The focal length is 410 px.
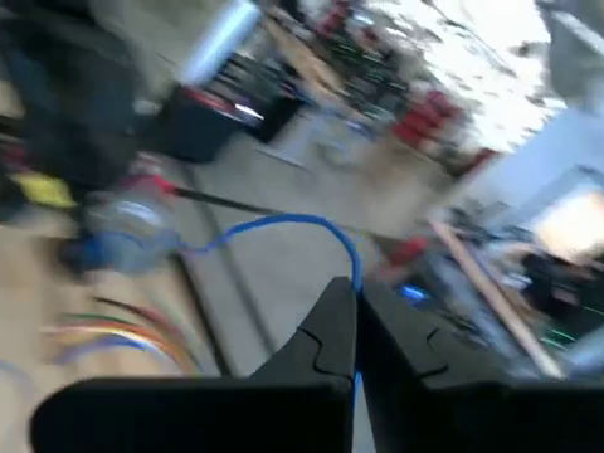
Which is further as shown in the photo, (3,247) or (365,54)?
(365,54)

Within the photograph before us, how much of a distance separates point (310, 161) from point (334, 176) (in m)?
0.385

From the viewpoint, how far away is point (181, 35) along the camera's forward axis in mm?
3913

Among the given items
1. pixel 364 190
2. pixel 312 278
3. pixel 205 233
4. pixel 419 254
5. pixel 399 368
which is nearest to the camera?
pixel 399 368

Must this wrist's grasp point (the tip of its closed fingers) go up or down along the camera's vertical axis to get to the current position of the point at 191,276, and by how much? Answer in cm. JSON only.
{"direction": "down", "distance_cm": 6.6}

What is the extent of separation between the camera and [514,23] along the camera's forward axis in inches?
158.09

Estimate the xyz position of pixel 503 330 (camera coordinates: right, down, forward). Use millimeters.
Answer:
(1550, 794, 3048)

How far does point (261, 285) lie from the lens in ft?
7.716

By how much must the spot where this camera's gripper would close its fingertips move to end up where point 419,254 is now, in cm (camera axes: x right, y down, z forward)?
(98.6, 22.0, 329.8)

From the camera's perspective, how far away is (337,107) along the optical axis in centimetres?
352.7

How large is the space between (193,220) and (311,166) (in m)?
2.209

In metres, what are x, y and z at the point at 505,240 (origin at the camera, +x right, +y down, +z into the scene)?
(1.759, 0.124, 3.438)

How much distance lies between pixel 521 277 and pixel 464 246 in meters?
0.597

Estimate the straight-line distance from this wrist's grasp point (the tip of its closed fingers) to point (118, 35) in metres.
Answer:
0.326

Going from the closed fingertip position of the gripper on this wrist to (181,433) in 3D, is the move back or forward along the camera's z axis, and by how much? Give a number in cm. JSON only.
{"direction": "back", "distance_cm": 7.4}

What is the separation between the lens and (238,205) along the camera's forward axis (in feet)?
8.982

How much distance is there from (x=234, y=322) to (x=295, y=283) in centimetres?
69.5

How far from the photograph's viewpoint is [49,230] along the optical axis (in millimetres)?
564

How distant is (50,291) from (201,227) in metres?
1.809

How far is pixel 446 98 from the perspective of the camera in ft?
14.312

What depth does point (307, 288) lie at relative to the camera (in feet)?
8.849

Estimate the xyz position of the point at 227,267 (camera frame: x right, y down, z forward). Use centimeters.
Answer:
(-40.5, 22.2, 222.7)

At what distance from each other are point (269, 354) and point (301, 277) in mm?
763

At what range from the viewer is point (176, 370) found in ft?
1.852

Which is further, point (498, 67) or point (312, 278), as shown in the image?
point (498, 67)

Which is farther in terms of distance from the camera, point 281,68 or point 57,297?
point 281,68

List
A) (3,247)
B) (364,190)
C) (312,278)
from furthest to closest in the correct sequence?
1. (364,190)
2. (312,278)
3. (3,247)
